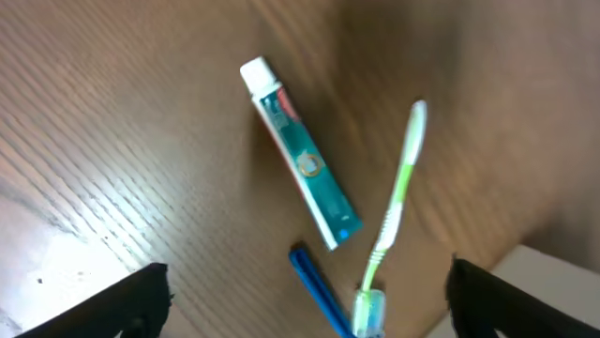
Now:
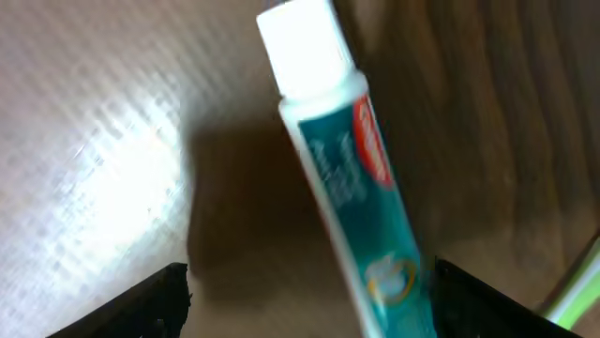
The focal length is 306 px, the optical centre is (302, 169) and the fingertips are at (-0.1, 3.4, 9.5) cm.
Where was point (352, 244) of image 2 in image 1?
[287, 146]
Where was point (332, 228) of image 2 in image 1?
[277, 139]
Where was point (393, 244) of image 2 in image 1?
[304, 145]
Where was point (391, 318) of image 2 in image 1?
[313, 185]
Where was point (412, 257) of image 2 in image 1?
[315, 155]
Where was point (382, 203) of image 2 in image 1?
[296, 126]
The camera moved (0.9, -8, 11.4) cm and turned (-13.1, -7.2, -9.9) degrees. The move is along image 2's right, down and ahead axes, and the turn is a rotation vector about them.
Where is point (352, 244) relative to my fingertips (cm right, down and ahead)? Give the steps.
Same point in image 1: (287, 146)
Lens distortion: small
Corrected for the turn = (287, 146) rotated by (13.1, 7.2, 9.9) degrees = (336, 74)
Parallax in y = 74 − 244 = -170 px
Pixels from centre = 74 − 169 = -95 px
Depth = (focal length × move down − pixels from centre × move ahead) ÷ parallax = (306 × (-8) − (-95) × 11.4) ÷ (-170) = (-2448 − (-1083)) ÷ (-170) = -1365 ÷ (-170) = 8.0 cm
Right of the camera = (x − centre x) × depth ÷ focal length = (352 − 302) × 8.0 ÷ 306 = 1.3 cm
Down from the camera = (y − centre y) × depth ÷ focal length = (244 − 169) × 8.0 ÷ 306 = 2.0 cm
From the fingertips = (right, down, depth) − fingertips = (1.3, 2.0, 8.0) − (-0.1, 3.4, 9.5) = (1.4, -1.4, -1.5) cm
Between the fingers? no
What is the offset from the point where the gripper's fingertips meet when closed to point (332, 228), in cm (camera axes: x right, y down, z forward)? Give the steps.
Same point in image 1: (277, 139)
Lens distortion: small
Corrected for the turn = (277, 139) rotated by (13.1, 7.2, 9.9) degrees = (327, 65)
Parallax in y = 65 − 228 = -163 px
Pixels from centre = 65 − 169 = -104 px
Depth = (focal length × move down − pixels from centre × move ahead) ÷ parallax = (306 × (-8) − (-104) × 11.4) ÷ (-163) = (-2448 − (-1185.6)) ÷ (-163) = -1262.4 ÷ (-163) = 7.7 cm
Right of the camera = (x − centre x) × depth ÷ focal length = (332 − 302) × 7.7 ÷ 306 = 0.8 cm
Down from the camera = (y − centre y) × depth ÷ focal length = (228 − 169) × 7.7 ÷ 306 = 1.5 cm
From the fingertips = (right, down, depth) − fingertips = (0.8, 1.5, 7.7) − (-0.1, 3.4, 9.5) = (0.9, -1.9, -1.8) cm
Between the fingers? no
